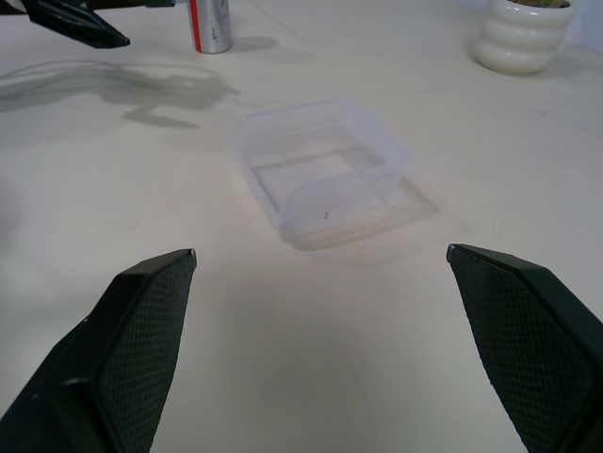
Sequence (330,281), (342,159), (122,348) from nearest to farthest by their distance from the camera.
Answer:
(122,348)
(330,281)
(342,159)

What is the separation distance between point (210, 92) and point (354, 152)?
18.6 centimetres

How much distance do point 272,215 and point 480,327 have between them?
195mm

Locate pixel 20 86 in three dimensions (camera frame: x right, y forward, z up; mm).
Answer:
(-303, 403, 153)

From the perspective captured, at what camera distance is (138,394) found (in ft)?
0.22

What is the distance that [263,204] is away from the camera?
0.28 metres

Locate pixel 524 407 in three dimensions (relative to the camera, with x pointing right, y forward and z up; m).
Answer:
(0.044, 0.070, -0.035)

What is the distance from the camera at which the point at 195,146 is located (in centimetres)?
33.2

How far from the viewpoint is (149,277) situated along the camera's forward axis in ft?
0.24

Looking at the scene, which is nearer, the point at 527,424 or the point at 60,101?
the point at 527,424

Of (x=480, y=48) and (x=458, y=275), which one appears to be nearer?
(x=458, y=275)

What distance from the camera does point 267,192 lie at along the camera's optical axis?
0.950ft

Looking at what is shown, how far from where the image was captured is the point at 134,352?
0.211ft

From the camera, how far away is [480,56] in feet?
1.57

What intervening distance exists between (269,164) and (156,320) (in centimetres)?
25.1

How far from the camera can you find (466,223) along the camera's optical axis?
26.9cm

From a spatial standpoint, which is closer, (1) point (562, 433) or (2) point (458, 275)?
(1) point (562, 433)

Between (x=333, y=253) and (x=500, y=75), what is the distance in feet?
1.25

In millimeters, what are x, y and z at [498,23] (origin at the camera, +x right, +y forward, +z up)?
(246, 440, 245)

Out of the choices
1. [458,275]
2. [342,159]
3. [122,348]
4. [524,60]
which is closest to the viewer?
[122,348]

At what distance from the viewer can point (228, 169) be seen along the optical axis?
309 millimetres

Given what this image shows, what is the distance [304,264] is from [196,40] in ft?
1.23

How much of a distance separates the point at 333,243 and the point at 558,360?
193 millimetres
